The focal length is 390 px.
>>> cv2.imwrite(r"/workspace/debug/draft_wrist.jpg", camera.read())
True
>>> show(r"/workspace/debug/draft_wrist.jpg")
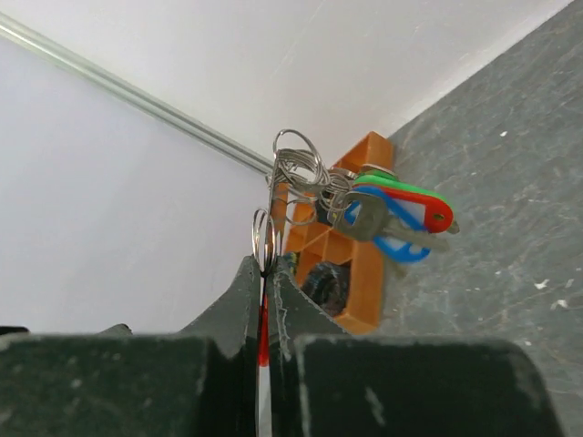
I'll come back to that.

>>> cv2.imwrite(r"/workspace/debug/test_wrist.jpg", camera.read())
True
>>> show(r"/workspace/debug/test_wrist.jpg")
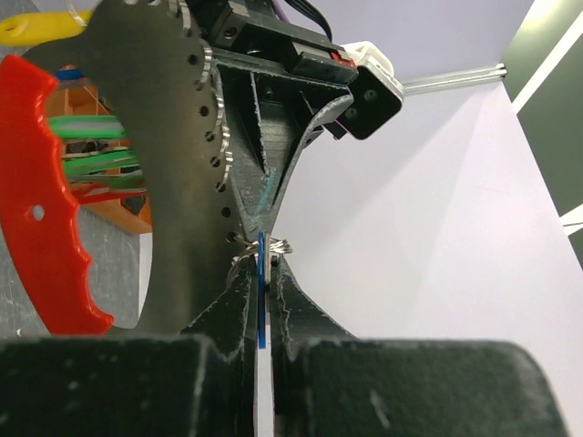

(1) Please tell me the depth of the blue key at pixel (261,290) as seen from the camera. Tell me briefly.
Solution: Close to 11.3 centimetres.
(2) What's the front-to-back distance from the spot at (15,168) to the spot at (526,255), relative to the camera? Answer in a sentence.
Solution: The spot at (526,255) sits 71.2 centimetres further back.
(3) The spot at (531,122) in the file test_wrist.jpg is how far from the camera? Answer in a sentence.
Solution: It's roughly 271.6 centimetres from the lens.
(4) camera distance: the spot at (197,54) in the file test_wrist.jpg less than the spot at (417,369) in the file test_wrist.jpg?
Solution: No.
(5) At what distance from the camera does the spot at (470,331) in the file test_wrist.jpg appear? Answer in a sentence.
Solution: I'd estimate 80.1 centimetres.
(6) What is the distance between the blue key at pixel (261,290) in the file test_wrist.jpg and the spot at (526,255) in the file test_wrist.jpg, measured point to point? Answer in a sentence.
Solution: It comes to 89.5 centimetres.
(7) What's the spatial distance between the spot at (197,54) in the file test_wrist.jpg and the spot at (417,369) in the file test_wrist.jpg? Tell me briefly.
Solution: About 14.9 centimetres, straight-line.
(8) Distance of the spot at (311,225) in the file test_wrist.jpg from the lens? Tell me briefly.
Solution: Depth: 90.7 centimetres.
